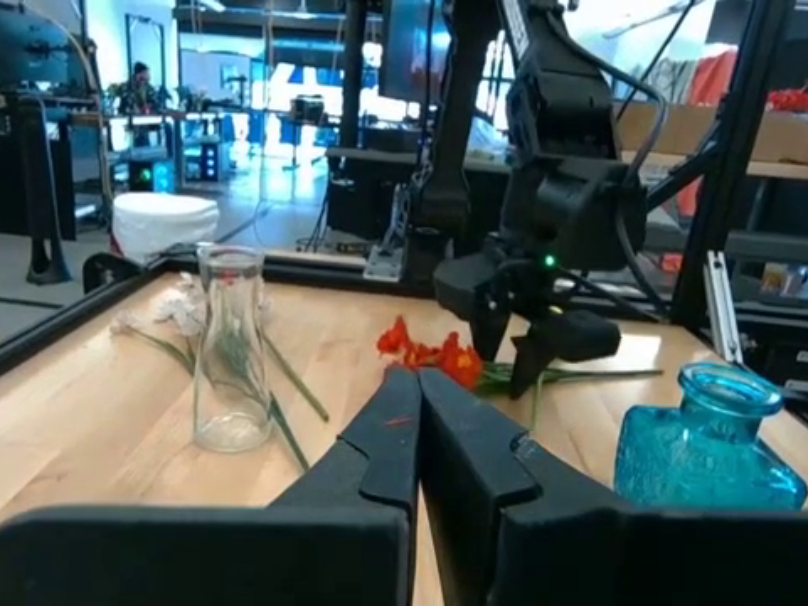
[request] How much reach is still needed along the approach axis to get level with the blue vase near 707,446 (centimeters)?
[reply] The along-axis distance from the fingertips to the blue vase near 707,446 works out to 12.8 centimeters.
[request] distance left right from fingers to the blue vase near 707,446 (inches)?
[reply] Relative to the jaws, the side-to-side position of the blue vase near 707,446 is 6.1 inches to the right.
